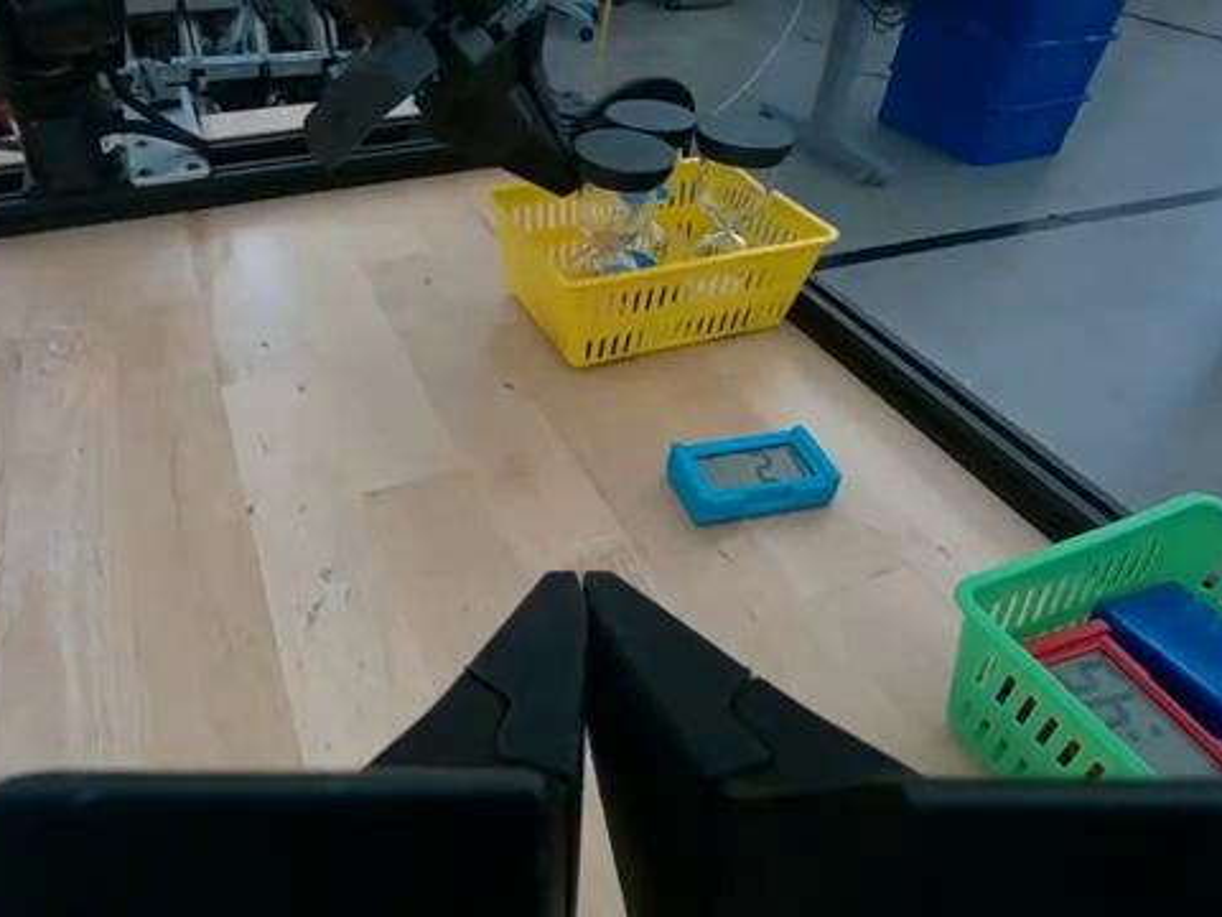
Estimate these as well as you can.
How much length does the blue digital timer at pixel (752, 475) have? ~66 millimetres
I want the one farther from the camera, the blue digital timer at pixel (752, 475) or the yellow basket at pixel (688, 301). The yellow basket
